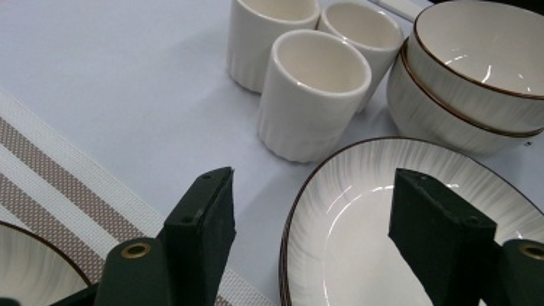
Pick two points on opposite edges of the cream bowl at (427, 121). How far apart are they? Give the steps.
True span ≈ 9.2 cm
Edge pixels: (389, 79), (503, 150)
Span in pixels = √((503 − 389)² + (150 − 79)²) = 134 px
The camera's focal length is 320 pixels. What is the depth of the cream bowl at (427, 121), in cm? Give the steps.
Distance = focal length × true span / span in pixels = 320 × 9.2 / 134 = 22.0 cm
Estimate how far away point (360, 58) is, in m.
0.200
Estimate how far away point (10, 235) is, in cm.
13.4
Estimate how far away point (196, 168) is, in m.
0.207
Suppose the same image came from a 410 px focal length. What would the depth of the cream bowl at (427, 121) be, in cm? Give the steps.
Distance = focal length × true span / span in pixels = 410 × 9.2 / 134 = 28.1 cm
